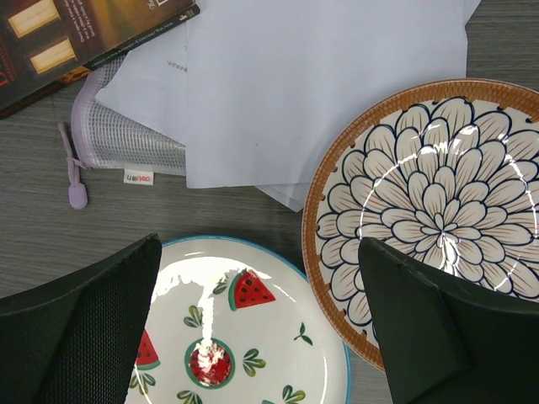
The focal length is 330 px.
Would it be wrong to say the part of the petal plate at x=438, y=226 is in the left half of the picture? Answer: yes
Moving the petal plate at x=438, y=226 away from the photo's centre by pulling: which side is the puller on, left or right? Answer: right
